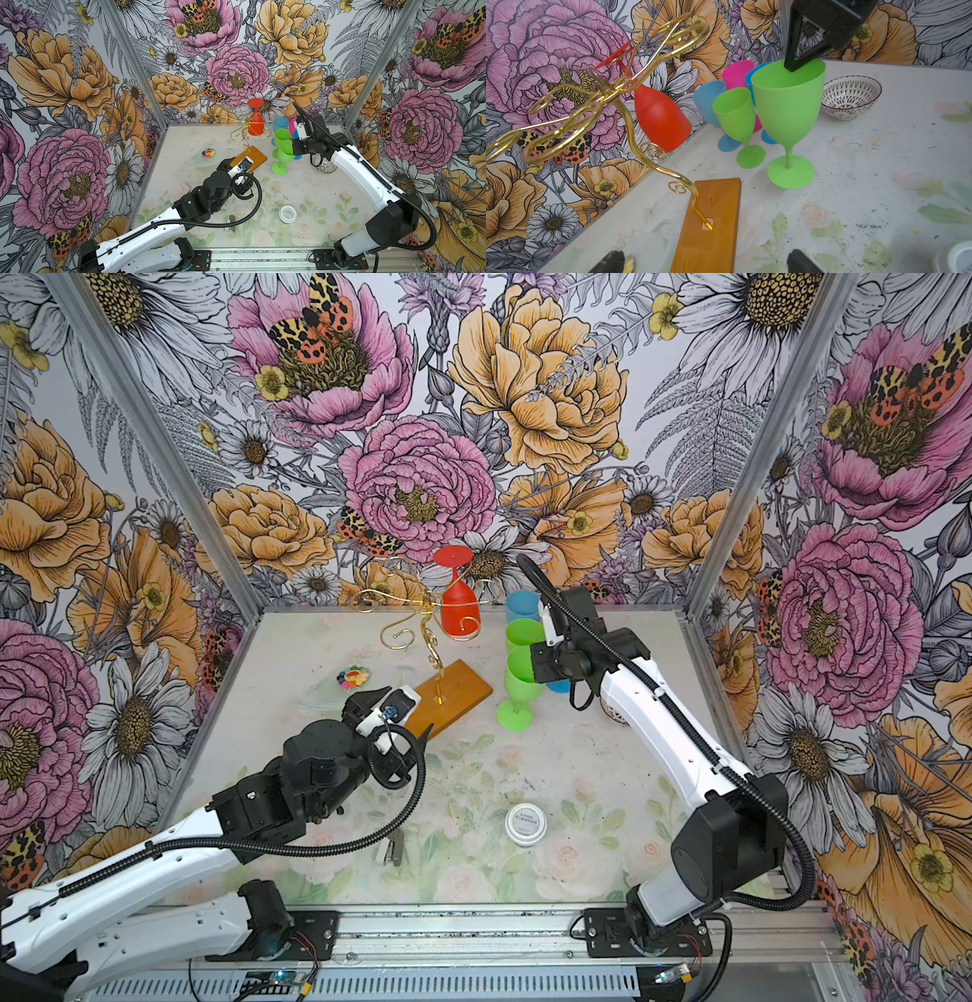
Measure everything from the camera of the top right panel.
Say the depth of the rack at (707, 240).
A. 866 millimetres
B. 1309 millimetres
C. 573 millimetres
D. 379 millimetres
D
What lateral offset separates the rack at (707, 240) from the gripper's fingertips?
Right 6 millimetres.
